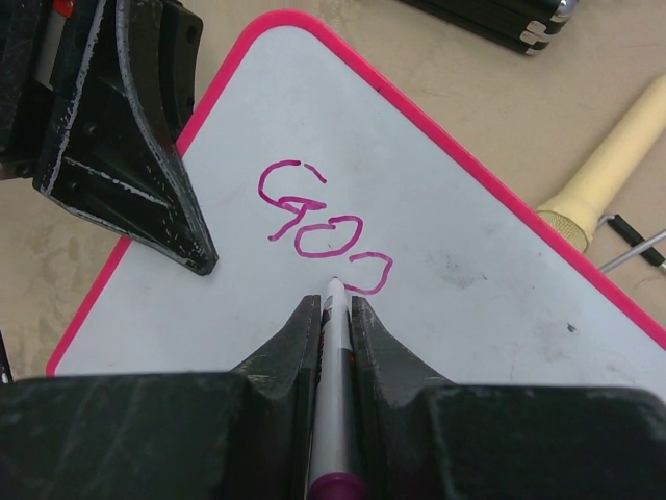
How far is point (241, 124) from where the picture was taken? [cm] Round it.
18 cm.
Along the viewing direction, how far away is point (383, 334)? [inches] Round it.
4 in.
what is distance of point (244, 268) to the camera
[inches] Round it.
8 in.
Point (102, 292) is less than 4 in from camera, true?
No.
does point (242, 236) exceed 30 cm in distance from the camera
No.
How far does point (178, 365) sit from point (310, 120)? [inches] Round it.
6 in.
